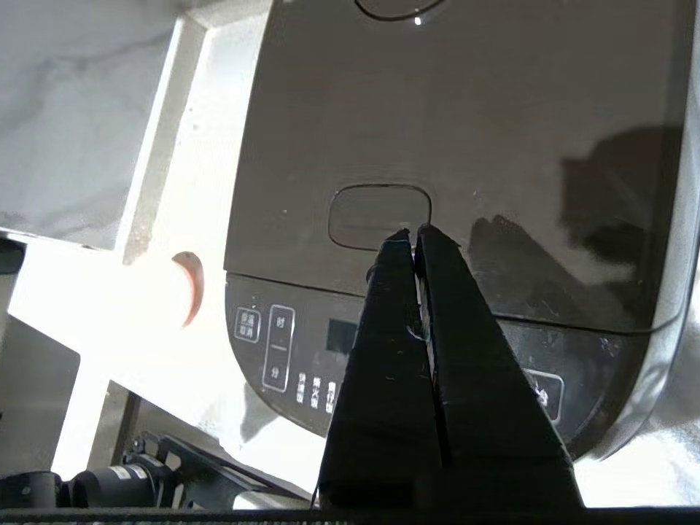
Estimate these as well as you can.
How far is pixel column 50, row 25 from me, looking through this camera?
63.6 cm from the camera.
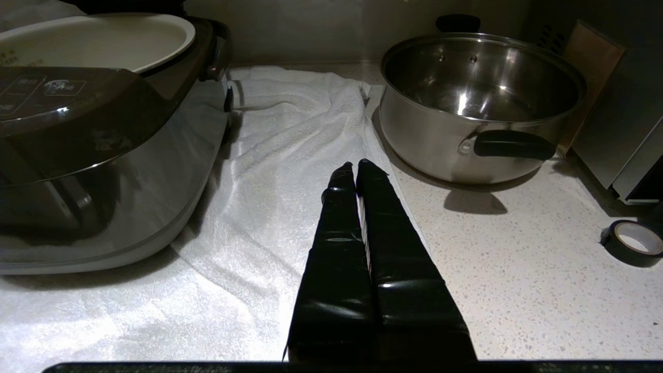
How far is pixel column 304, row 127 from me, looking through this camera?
50.4 cm from the camera.
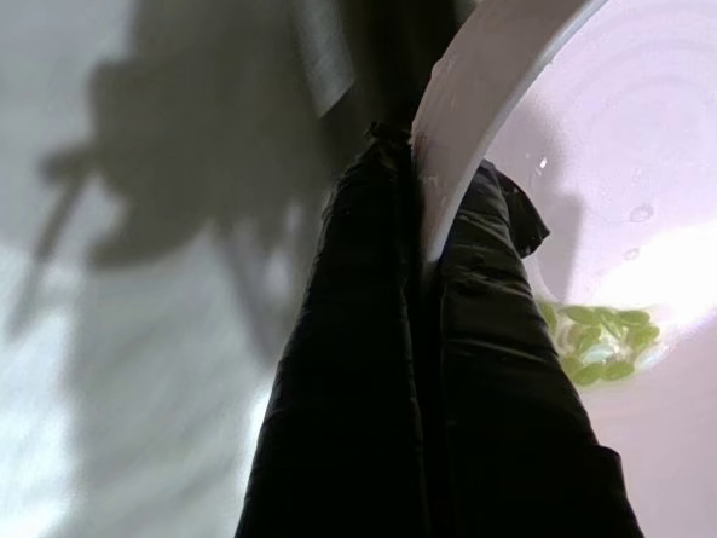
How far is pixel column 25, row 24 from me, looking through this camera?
35.0 cm from the camera.
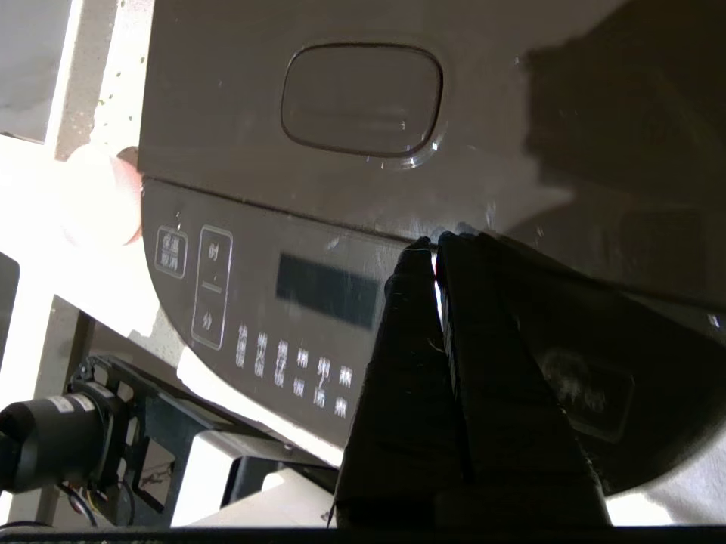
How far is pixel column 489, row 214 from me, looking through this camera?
12.8 cm from the camera.
